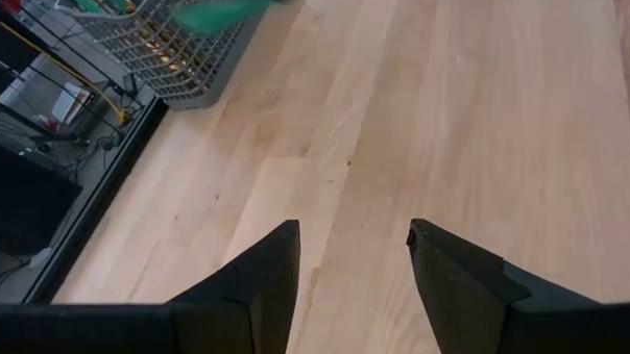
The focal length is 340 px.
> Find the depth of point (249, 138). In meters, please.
It's roughly 0.365 m from the lens.
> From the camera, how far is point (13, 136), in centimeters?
I'd estimate 211.5 cm.
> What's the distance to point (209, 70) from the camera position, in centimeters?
42.0 cm or so.
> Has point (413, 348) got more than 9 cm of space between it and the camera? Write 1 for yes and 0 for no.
1
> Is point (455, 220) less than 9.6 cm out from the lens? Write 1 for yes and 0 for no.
0
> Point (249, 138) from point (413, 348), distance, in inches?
roughly 10.0 in
